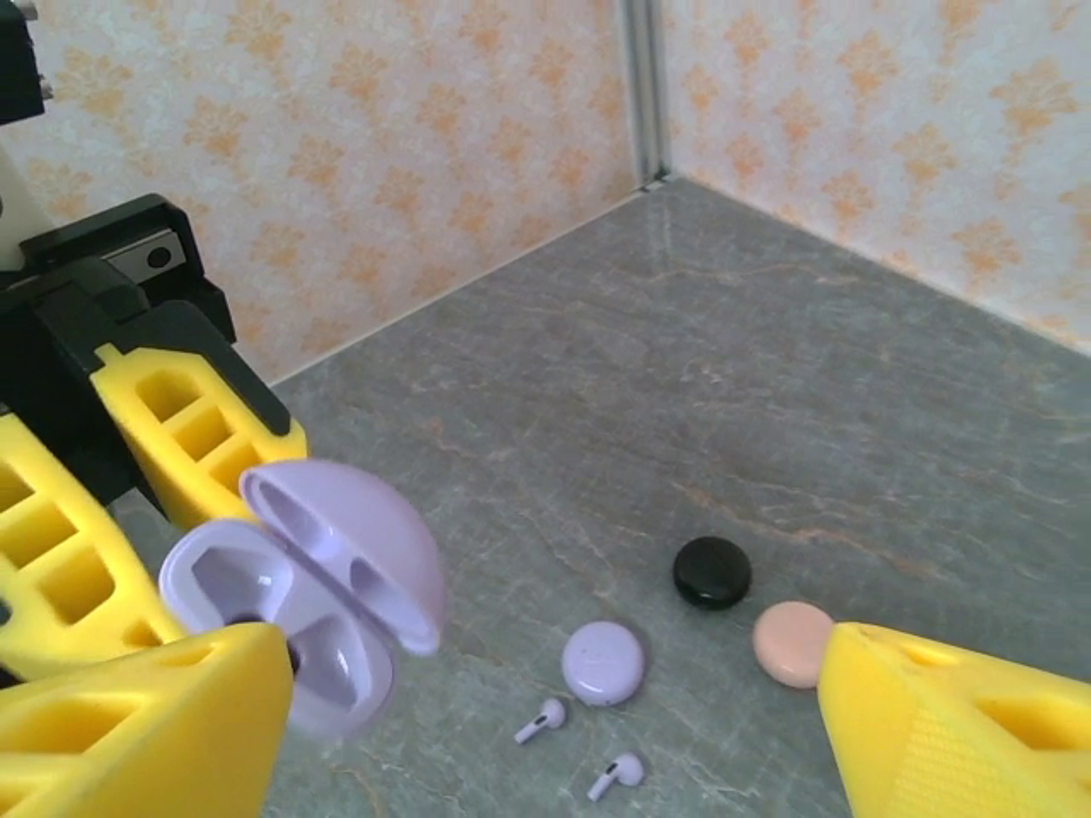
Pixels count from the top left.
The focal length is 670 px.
Q1. Give the earbud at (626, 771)'s coordinates in the camera frame, in m, with axes x right, y down, z forward.
A1. (0.040, 0.197, 0.354)

